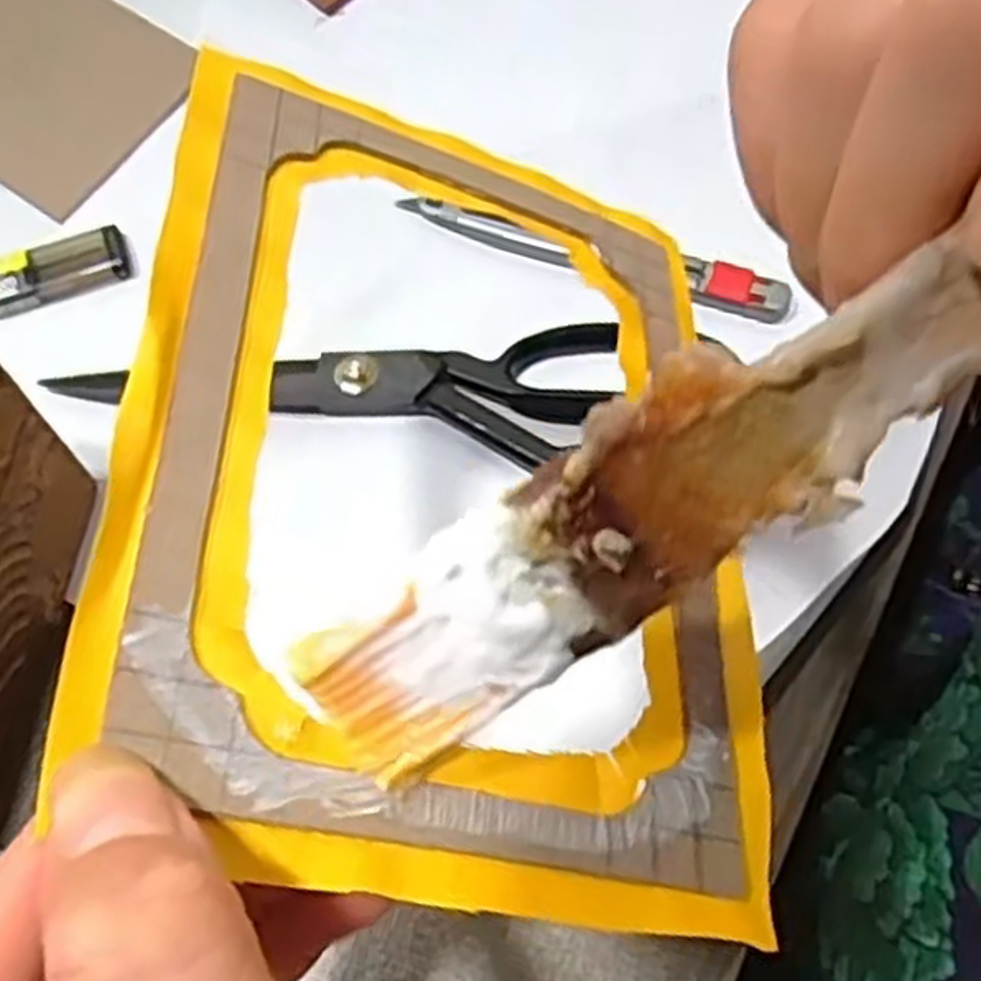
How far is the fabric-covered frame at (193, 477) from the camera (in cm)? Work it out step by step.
Endpoints: (402, 120), (402, 903)
True size ≈ 13.2 cm
Apparent size = 903 - 120 = 783 px
Focal length ≈ 1080 px
Distance = focal length × true size / apparent size = 1080 × 13.2 / 783 = 18.2 cm
